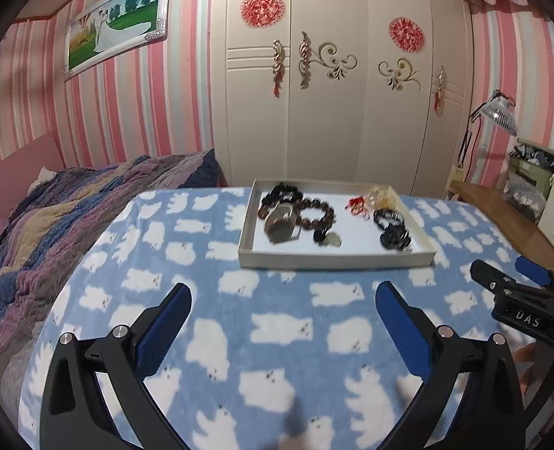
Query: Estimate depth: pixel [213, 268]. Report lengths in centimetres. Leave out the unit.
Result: 32.8
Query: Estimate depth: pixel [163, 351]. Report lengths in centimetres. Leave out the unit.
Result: 7.5
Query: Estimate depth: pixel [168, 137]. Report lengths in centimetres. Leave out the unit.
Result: 164.2
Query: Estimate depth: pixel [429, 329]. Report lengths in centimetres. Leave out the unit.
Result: 6.5
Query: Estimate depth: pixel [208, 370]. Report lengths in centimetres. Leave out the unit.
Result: 20.1
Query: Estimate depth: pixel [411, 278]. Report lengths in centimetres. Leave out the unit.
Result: 30.9
